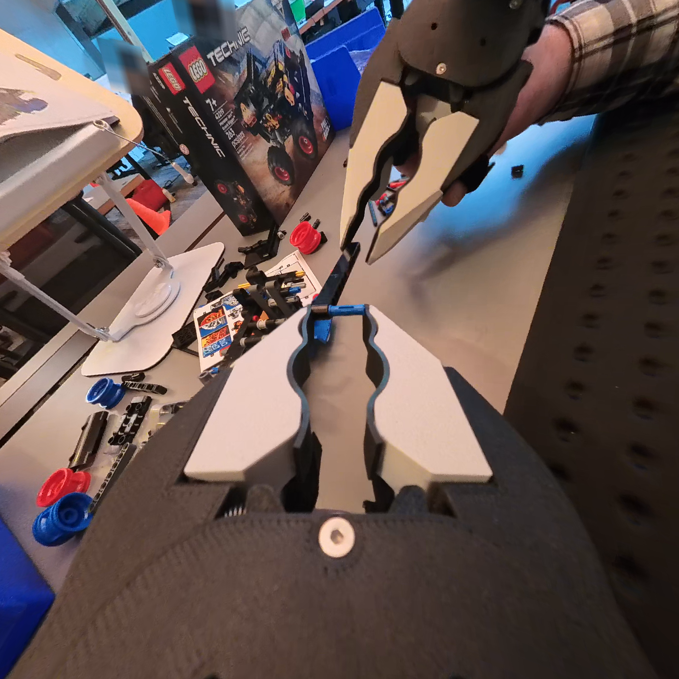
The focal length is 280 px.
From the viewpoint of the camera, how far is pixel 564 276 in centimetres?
17.6

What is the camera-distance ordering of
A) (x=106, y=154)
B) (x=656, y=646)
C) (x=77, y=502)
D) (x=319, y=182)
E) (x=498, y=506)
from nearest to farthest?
(x=498, y=506), (x=656, y=646), (x=77, y=502), (x=106, y=154), (x=319, y=182)

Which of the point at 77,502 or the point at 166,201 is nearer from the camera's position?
the point at 77,502

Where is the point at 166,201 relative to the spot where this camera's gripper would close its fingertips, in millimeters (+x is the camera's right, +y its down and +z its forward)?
(-2171, -1717, 3414)

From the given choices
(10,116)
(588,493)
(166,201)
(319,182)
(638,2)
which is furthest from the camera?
(166,201)

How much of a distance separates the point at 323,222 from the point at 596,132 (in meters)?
0.267

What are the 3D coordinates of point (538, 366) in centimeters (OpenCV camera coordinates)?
(10.8, 1.4, 15.4)

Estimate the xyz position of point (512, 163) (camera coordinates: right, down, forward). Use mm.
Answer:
(171, -175, 282)

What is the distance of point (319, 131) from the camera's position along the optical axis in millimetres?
472

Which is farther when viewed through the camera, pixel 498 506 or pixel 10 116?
pixel 10 116

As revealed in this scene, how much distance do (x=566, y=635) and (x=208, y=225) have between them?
60.0cm

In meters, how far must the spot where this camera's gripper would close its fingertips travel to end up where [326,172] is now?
0.384

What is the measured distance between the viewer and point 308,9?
2128mm

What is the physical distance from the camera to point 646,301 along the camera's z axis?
0.479ft

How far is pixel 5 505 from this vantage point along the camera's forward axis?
0.286 meters

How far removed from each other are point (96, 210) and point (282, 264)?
4.393 feet

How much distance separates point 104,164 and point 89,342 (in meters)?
0.258

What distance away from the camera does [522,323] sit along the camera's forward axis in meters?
0.187

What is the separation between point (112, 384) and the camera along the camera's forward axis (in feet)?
1.017

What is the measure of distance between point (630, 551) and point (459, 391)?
9.3cm

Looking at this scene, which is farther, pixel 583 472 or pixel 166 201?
pixel 166 201

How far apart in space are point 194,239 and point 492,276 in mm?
487

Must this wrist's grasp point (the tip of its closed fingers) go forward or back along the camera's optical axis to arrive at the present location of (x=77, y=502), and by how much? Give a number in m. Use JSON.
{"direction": "forward", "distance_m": 0.081}

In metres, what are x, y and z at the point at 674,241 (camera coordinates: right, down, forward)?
(0.185, -0.054, 0.157)

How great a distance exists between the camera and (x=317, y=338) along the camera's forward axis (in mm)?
235

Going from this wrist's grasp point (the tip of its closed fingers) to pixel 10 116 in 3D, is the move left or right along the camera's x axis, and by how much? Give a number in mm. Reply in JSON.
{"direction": "left", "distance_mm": 294}

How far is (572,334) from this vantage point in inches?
5.97
